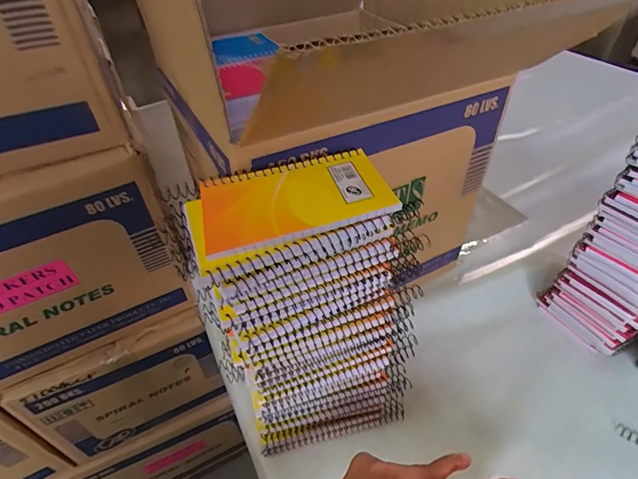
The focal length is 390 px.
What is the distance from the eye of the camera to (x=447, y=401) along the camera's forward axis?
438 millimetres

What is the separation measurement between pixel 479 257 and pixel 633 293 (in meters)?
0.20

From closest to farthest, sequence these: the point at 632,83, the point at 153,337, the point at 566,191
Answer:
1. the point at 153,337
2. the point at 566,191
3. the point at 632,83

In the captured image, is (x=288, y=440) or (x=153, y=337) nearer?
(x=288, y=440)

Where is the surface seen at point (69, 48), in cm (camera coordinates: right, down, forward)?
(-23.5, -18.0, 36.9)

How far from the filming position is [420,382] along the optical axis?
44.9 cm

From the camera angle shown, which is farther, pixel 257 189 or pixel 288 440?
pixel 288 440

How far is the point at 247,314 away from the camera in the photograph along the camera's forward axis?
0.885ft

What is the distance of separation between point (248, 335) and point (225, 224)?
0.271 feet

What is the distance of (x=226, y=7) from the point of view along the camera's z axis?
46.5 centimetres

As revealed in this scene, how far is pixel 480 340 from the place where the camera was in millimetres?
489

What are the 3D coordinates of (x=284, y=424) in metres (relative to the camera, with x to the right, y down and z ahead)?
(-0.034, 0.183, 0.388)

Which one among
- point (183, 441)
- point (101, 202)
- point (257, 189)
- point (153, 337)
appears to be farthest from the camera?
point (183, 441)

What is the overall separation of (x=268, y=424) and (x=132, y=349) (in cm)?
34.9

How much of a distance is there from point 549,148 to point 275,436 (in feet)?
2.58

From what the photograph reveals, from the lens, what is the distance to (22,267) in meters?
0.47

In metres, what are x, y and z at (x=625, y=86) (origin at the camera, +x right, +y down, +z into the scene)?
(0.853, -0.427, 1.090)

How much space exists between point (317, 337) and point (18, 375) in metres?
0.52

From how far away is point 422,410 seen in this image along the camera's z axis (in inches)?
17.05

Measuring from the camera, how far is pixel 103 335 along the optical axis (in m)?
0.60

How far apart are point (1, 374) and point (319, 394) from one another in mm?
487

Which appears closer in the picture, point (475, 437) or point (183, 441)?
point (475, 437)

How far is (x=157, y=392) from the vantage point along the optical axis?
730 mm
